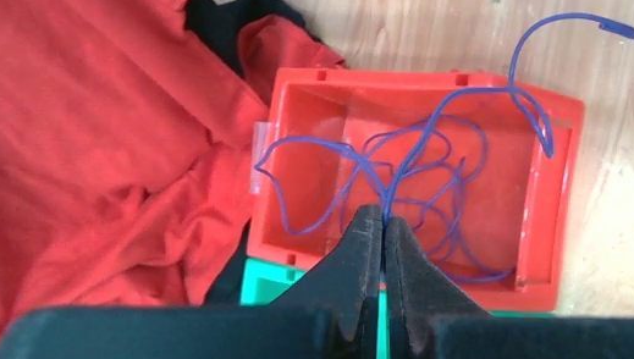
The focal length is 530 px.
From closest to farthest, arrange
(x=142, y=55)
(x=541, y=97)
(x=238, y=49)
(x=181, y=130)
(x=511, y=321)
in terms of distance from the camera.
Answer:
(x=511, y=321) → (x=541, y=97) → (x=142, y=55) → (x=181, y=130) → (x=238, y=49)

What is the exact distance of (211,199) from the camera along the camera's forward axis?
44.8 centimetres

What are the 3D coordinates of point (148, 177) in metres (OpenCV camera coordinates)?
(-0.124, -0.002, 0.412)

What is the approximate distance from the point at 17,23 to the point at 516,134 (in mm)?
284

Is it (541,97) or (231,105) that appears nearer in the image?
(541,97)

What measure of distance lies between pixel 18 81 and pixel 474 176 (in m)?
0.28

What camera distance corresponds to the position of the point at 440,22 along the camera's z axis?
1.176 feet

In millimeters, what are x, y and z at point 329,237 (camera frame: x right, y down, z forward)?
(10, 42, 389)

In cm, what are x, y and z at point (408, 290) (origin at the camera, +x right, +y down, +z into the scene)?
(1.6, 1.9, 8.9)

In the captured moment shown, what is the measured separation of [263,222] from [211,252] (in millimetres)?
129

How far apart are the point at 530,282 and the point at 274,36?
0.26 meters

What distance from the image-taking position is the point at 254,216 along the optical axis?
33.5cm

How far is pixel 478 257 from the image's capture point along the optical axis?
0.33 m

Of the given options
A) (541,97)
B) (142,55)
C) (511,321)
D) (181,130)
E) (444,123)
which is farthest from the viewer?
(181,130)

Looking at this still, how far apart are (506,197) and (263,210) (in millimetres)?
153

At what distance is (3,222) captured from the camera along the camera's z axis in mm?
413

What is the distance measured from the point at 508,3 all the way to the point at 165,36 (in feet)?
0.71

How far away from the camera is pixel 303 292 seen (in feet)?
0.29

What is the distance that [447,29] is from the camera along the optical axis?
35.6cm

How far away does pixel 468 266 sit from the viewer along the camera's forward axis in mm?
334

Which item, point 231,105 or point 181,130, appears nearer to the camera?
point 231,105

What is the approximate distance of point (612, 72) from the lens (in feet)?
0.97

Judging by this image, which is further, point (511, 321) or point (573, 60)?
point (573, 60)
